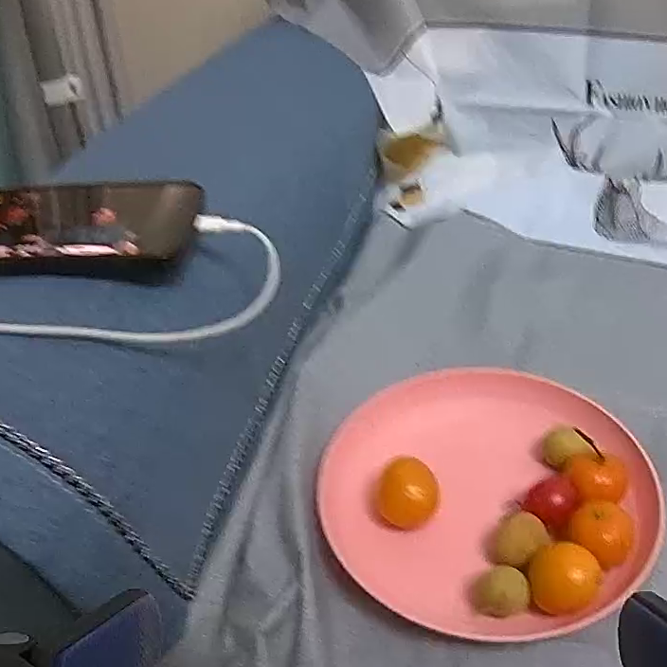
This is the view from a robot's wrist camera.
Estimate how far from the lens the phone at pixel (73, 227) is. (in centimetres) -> Somewhere near 32.8 cm.
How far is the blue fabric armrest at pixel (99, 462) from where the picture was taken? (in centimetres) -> Roughly 27.6 cm from the viewpoint.
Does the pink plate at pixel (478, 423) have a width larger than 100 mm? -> Yes
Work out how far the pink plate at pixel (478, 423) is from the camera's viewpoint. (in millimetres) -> Maybe 453 mm.
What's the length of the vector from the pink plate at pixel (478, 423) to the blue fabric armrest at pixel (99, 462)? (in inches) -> They're about 9.9 in apart.
